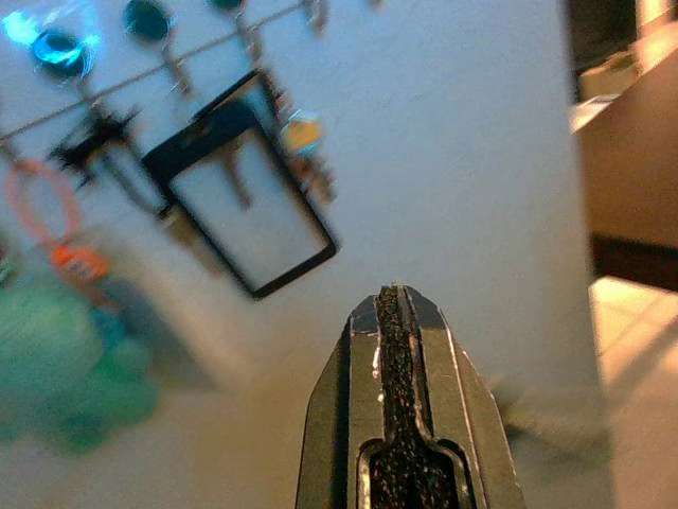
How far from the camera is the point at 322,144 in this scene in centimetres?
23.8

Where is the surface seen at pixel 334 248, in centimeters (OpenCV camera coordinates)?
(-0.5, -0.2, 25.8)

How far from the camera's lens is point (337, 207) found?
0.253 metres

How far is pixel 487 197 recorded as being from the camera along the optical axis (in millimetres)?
311

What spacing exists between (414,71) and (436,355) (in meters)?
0.221

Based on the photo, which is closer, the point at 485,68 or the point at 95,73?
the point at 95,73

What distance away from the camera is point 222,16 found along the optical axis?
0.650 ft

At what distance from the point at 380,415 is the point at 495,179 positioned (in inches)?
10.76

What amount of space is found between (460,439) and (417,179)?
0.227 metres

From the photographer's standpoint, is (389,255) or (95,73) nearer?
(95,73)

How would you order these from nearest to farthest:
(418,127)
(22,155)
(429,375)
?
(429,375) → (22,155) → (418,127)

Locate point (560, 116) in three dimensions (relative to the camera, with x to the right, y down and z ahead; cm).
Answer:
(16.5, -10.2, 32.5)

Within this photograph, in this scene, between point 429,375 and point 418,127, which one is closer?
point 429,375

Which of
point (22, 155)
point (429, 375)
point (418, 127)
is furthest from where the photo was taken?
point (418, 127)

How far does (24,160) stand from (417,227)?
212 millimetres

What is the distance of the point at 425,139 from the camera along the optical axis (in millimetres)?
273

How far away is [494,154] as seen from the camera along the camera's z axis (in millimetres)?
304

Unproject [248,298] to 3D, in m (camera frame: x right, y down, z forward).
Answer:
(-0.052, 0.026, 0.240)

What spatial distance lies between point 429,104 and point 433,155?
0.032m

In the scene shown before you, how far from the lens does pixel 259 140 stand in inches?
8.68

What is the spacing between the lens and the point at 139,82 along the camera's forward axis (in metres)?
0.188

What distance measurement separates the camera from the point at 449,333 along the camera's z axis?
8.4 cm
